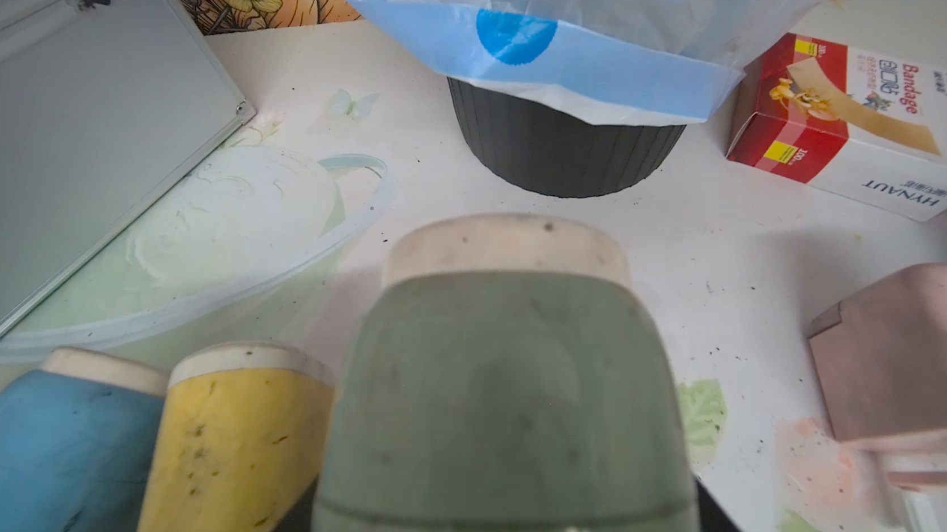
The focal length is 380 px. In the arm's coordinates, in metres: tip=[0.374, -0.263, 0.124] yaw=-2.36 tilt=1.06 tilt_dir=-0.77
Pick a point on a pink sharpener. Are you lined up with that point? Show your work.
Pink sharpener: pixel (940, 363)
Going straight down, the gripper lands at: (514, 464)
Gap right in the picture: about 0.165 m
Gap up in the picture: about 0.027 m
Picture right, in the arm's axes = (cos(yaw), sin(yaw)) = (cos(-2.36), sin(-2.36)) = (-0.710, -0.704)
Picture up, in the arm's axes = (-sin(yaw), cos(yaw)) = (0.704, -0.710)
Move = gap right * picture right + gap up * picture up = 0.165 * (-0.710, -0.704) + 0.027 * (0.704, -0.710) = (-0.098, -0.135) m
Goal = tip + move = (0.374, -0.263) + (-0.098, -0.135) = (0.276, -0.398) m
Distance to move = sqrt((-0.098)^2 + (-0.135)^2) = 0.167 m
Lined up (within 0.02 m)? 0.167 >= 0.02, so no
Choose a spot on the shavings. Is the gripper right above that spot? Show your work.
Shavings: pixel (707, 287)
Going straight down, the gripper lands at: (514, 464)
Gap right in the picture: about 0.123 m
Gap up in the picture: about 0.090 m
Picture right, in the arm's axes = (cos(yaw), sin(yaw)) = (cos(-2.36), sin(-2.36)) = (-0.710, -0.704)
Picture up, in the arm's axes = (-sin(yaw), cos(yaw)) = (0.704, -0.710)
Move = gap right * picture right + gap up * picture up = 0.123 * (-0.710, -0.704) + 0.090 * (0.704, -0.710) = (-0.024, -0.150) m
Goal = tip + move = (0.374, -0.263) + (-0.024, -0.150) = (0.350, -0.413) m
Distance to move = sqrt((-0.024)^2 + (-0.150)^2) = 0.152 m
Lined up (within 0.02 m)? 0.152 >= 0.02, so no
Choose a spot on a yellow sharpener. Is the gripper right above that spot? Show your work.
Yellow sharpener: pixel (230, 450)
Going straight down, the gripper lands at: (514, 464)
Gap right in the picture: about -0.091 m
Gap up in the picture: about -0.001 m
Picture right, in the arm's axes = (cos(yaw), sin(yaw)) = (cos(-2.36), sin(-2.36)) = (-0.710, -0.704)
Picture up, in the arm's axes = (-sin(yaw), cos(yaw)) = (0.704, -0.710)
Move = gap right * picture right + gap up * picture up = -0.091 * (-0.710, -0.704) + (-0.001) * (0.704, -0.710) = (0.064, 0.065) m
Goal = tip + move = (0.374, -0.263) + (0.064, 0.065) = (0.438, -0.198) m
Distance to move = sqrt(0.064^2 + 0.065^2) = 0.091 m
Lined up (within 0.02 m)? 0.091 >= 0.02, so no
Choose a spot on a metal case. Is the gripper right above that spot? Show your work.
Metal case: pixel (83, 128)
Going straight down, the gripper lands at: (514, 464)
Gap right in the picture: about -0.259 m
Gap up in the picture: about 0.160 m
Picture right, in the arm's axes = (cos(yaw), sin(yaw)) = (cos(-2.36), sin(-2.36)) = (-0.710, -0.704)
Picture up, in the arm's axes = (-sin(yaw), cos(yaw)) = (0.704, -0.710)
Move = gap right * picture right + gap up * picture up = -0.259 * (-0.710, -0.704) + 0.160 * (0.704, -0.710) = (0.297, 0.069) m
Goal = tip + move = (0.374, -0.263) + (0.297, 0.069) = (0.671, -0.194) m
Distance to move = sqrt(0.297^2 + 0.069^2) = 0.305 m
Lined up (within 0.02 m)? 0.305 >= 0.02, so no
